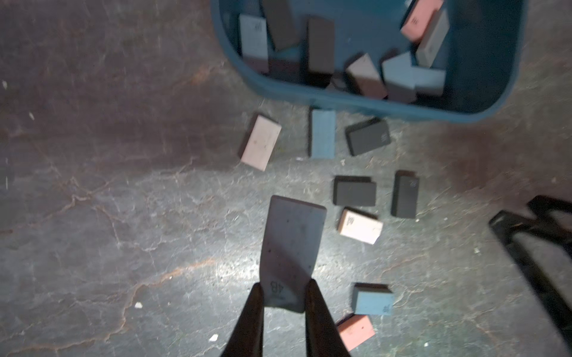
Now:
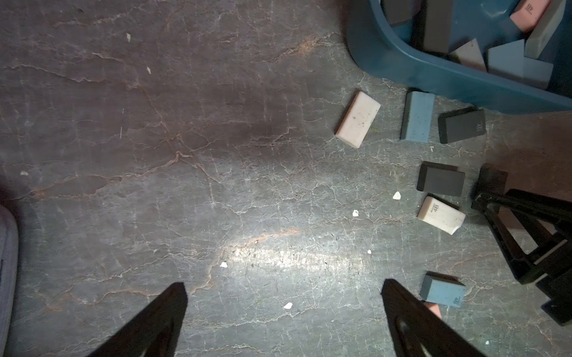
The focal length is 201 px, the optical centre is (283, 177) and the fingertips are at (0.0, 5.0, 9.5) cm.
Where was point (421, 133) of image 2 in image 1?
[325, 149]
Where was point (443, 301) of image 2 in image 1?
[373, 311]
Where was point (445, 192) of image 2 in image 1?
[360, 203]
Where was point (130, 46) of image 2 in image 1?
[8, 94]
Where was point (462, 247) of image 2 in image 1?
[387, 254]
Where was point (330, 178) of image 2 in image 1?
[242, 203]
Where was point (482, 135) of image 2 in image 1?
[390, 144]
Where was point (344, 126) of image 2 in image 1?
[246, 151]
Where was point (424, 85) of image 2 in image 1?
[321, 104]
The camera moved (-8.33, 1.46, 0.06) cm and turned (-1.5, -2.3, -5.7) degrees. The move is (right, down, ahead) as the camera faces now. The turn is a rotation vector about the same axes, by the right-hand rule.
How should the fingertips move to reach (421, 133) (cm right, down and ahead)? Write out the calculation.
In image 1: (325, 149)
Lens distortion: small
Without the rotation = (325, 149) rotated by (1.5, 2.3, 5.7) degrees = (337, 148)
Disparity in x = 337 - 421 = -84 px
Pixels from centre = 337 - 283 = 54 px
Depth = (focal length * move right - pixels from centre * move ahead) / disparity = (201 * (-8.33) - 54 * 0.06) / (-84) = (-1674.33 - 3.24) / (-84) = -1677.57 / (-84) = 20.0 cm
Right of the camera ≈ 13.7 cm
Down from the camera ≈ -4.1 cm
From the fingertips = (right, down, depth) - fingertips = (13.7, -4.1, 20.0) - (0.0, 5.0, 9.5) = (13.7, -9.1, 10.5) cm
Between the fingers? no
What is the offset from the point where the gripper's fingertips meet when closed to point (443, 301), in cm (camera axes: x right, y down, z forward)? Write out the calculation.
In image 1: (373, 311)
Lens distortion: small
Without the rotation = (373, 311) rotated by (1.5, 2.3, 5.7) degrees = (368, 314)
Disparity in x = 368 - 443 = -75 px
Pixels from centre = 368 - 283 = 85 px
Depth = (focal length * move right - pixels from centre * move ahead) / disparity = (201 * (-8.33) - 85 * 0.06) / (-75) = (-1674.33 - 5.1) / (-75) = -1679.43 / (-75) = 22.4 cm
Right of the camera ≈ 17.9 cm
Down from the camera ≈ 13.1 cm
From the fingertips = (right, down, depth) - fingertips = (17.9, 13.1, 22.4) - (0.0, 5.0, 9.5) = (17.9, 8.1, 12.9) cm
Between the fingers? no
